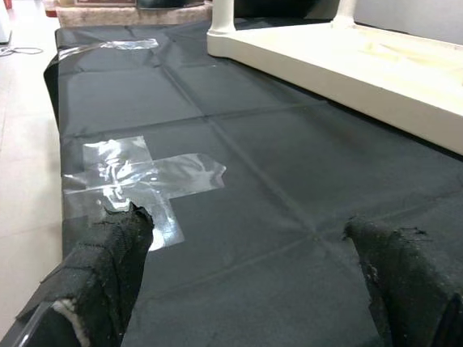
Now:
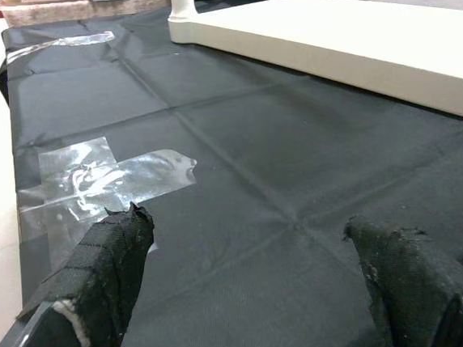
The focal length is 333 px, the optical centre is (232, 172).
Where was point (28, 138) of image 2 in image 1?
[74, 130]
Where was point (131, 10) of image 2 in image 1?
[173, 20]
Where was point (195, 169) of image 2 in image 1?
[224, 174]
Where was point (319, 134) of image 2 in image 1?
[344, 156]
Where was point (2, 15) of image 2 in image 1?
[55, 15]
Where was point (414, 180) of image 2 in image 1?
[432, 209]
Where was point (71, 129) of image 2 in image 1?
[113, 126]
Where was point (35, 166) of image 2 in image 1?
[79, 155]
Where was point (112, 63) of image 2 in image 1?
[154, 69]
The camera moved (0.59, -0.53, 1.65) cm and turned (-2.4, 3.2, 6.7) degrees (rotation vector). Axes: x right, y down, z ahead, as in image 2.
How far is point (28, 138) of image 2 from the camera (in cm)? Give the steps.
In image 1: (74, 130)
Lens distortion: small
Corrected for the turn = (74, 130) rotated by (2.4, -3.2, -6.7) degrees = (45, 135)
Parallax in x = 45 - 28 = 17 px
Pixels from centre = 45 - 232 = -187 px
Depth = (focal length * move right - pixels from centre * move ahead) / parallax = (333 * 0.59 - (-187) * 1.65) / 17 = (196.47 - (-308.55)) / 17 = 505.02 / 17 = 29.7 cm
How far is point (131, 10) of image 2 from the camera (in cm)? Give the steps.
In image 1: (173, 20)
Lens distortion: small
Corrected for the turn = (173, 20) rotated by (2.4, -3.2, -6.7) degrees = (133, 10)
Parallax in x = 133 - 131 = 2 px, too small to triangulate
Depth: about 102.2 cm
